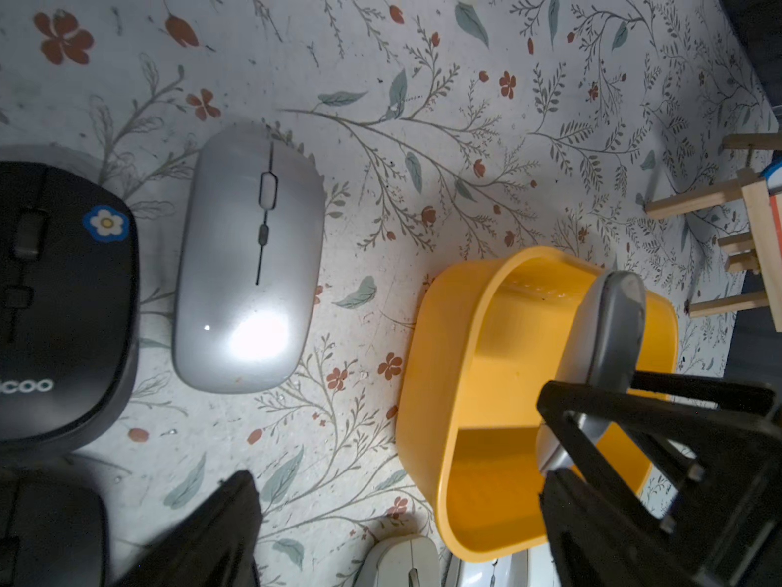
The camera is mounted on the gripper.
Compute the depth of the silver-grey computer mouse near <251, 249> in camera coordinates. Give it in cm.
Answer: 14.2 cm
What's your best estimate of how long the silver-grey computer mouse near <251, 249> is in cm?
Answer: 10.8 cm
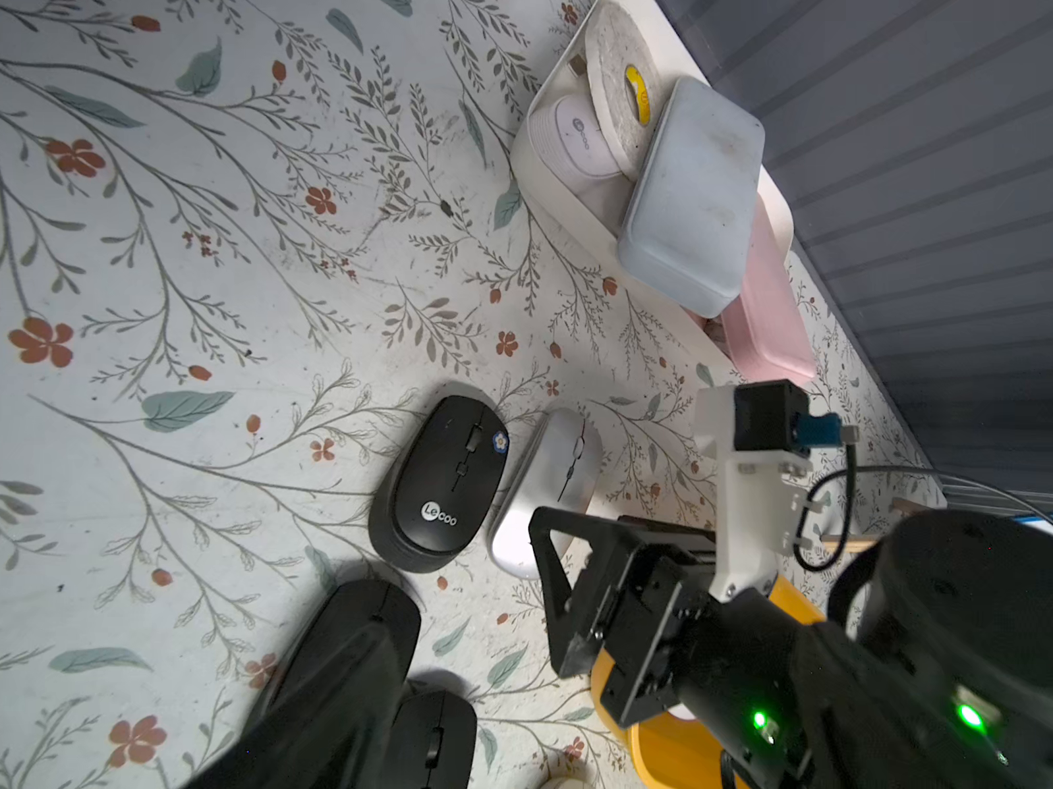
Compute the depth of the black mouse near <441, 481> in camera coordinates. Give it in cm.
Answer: 24.3 cm
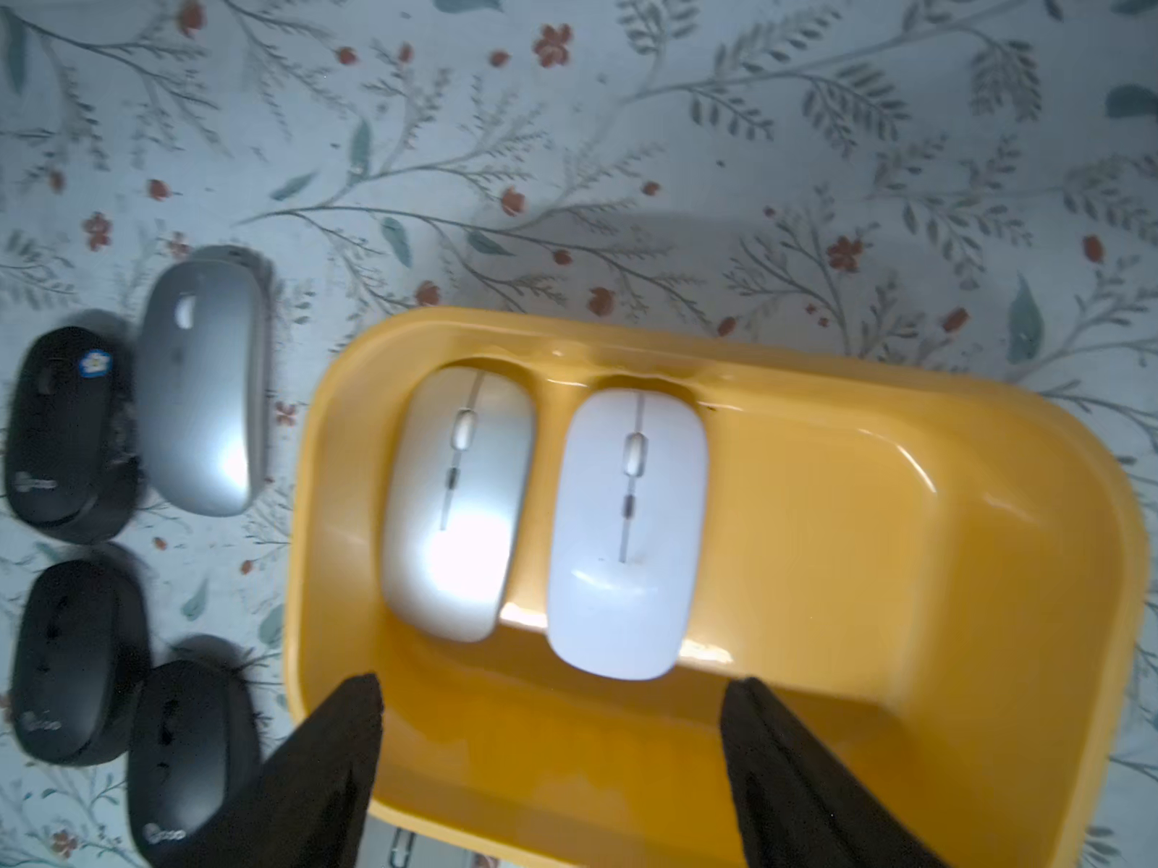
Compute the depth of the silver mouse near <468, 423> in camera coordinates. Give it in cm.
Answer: 19.4 cm
